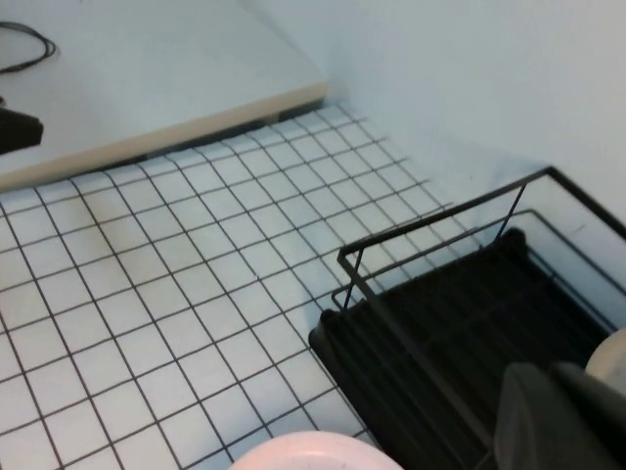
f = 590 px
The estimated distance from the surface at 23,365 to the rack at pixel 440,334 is 41.6 cm.
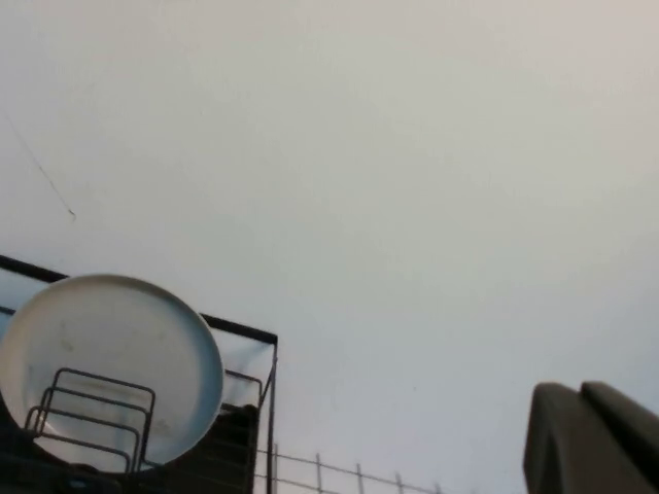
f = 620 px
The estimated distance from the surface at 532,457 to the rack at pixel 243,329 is 57.4 cm.
